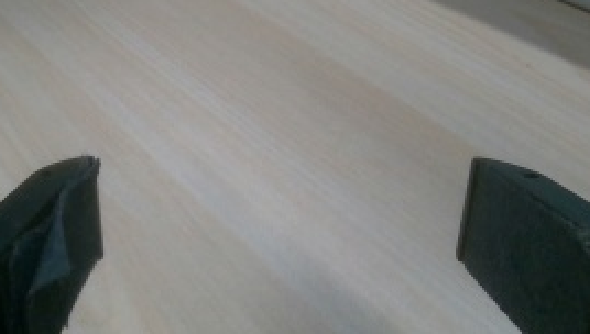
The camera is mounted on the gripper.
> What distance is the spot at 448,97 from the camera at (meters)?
0.186 meters
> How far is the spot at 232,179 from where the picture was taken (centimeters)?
16.9 centimeters
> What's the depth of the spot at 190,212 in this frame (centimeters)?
16.3 centimeters
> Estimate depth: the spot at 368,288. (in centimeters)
15.0 centimeters
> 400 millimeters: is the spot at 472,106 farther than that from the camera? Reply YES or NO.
NO
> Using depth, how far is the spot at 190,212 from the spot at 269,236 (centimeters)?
2.9 centimeters
